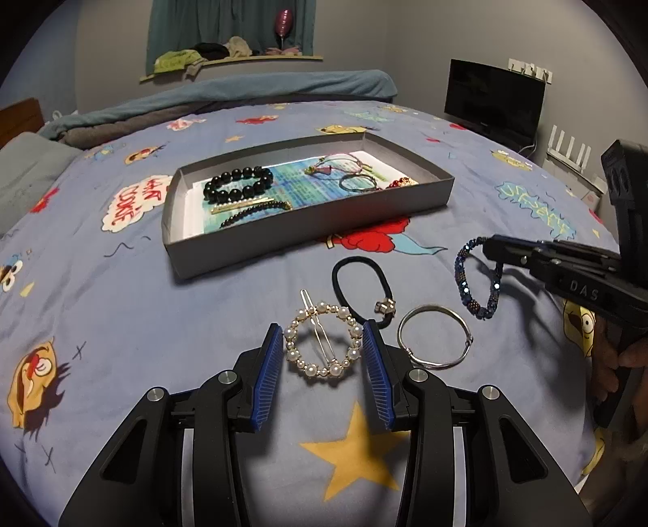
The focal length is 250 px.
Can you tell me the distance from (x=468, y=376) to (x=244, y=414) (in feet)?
0.402

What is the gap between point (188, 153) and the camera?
41.3 centimetres

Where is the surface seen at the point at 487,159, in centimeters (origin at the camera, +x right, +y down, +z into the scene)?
(38.1, -25.3, 45.0)

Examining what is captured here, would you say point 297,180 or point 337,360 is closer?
point 337,360

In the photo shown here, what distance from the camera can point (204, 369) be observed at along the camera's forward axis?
12.3 cm

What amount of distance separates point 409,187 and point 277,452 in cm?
23.0

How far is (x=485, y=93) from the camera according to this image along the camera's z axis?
1.019 meters

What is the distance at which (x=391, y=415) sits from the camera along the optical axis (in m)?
0.062

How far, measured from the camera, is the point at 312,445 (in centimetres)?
9.7

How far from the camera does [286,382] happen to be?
0.121m

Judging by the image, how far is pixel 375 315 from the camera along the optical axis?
152mm

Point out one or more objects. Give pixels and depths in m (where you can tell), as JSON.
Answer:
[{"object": "blue beaded bracelet", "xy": [461, 280]}, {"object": "pearl hair clip", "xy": [321, 345], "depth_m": 0.136}, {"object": "cartoon bedspread", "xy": [121, 316], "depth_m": 0.143}]

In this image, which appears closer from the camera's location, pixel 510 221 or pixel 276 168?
pixel 510 221

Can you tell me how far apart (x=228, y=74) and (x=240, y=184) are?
208.8 cm

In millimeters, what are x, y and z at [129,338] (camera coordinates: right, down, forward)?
(-137, 50, 131)

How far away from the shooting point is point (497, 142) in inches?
43.49

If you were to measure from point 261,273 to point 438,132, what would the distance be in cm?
67.3

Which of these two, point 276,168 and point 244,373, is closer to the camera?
point 244,373
